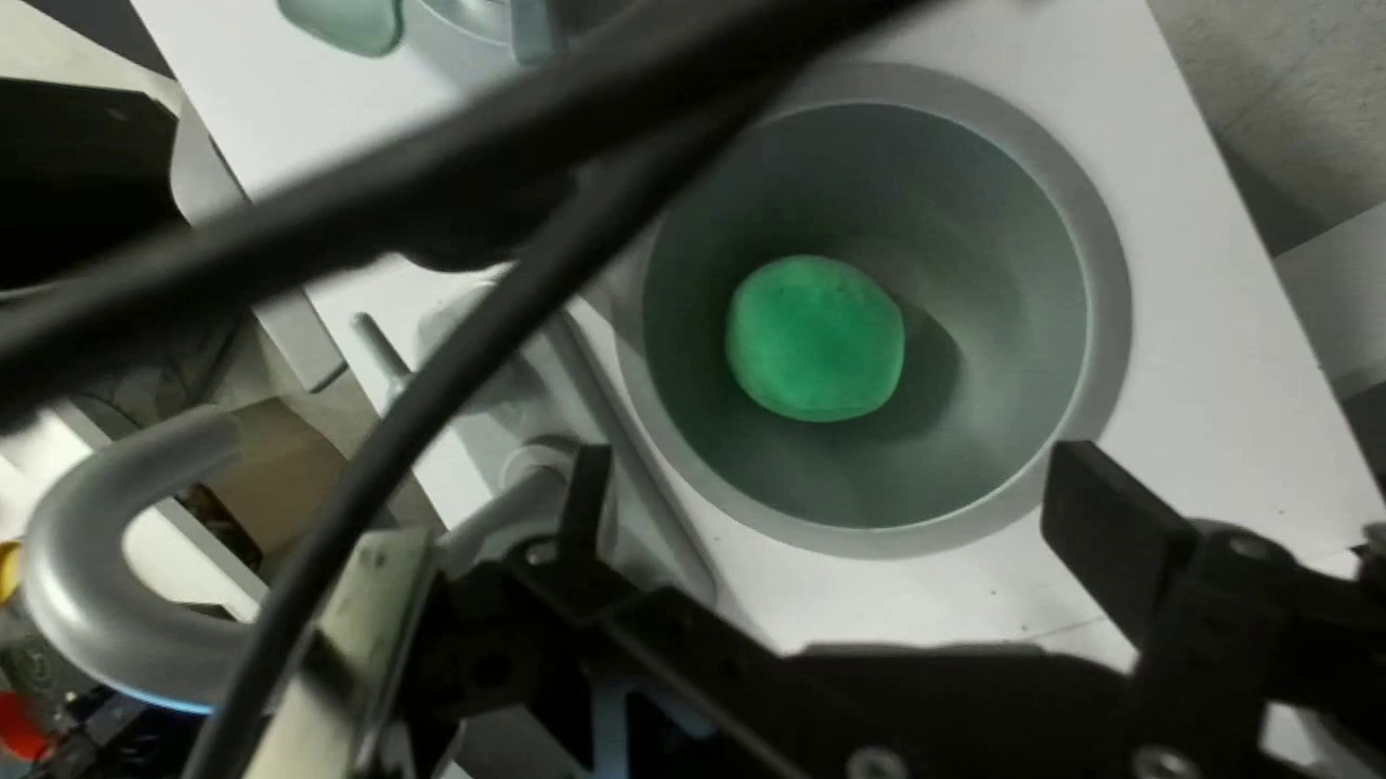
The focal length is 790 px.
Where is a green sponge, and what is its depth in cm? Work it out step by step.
Position in the image: (815, 322)
Edges: (726, 331), (903, 346)
Size in pixels = sqrt((903 - 726)^2 + (346 - 331)^2) = 178 px
Actual size: about 6.2 cm
Depth = focal length * actual size / size in pixels = 790 * 6.2 / 178 = 27.5 cm
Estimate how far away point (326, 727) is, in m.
0.09
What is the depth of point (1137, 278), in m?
0.24
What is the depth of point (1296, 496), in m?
0.24
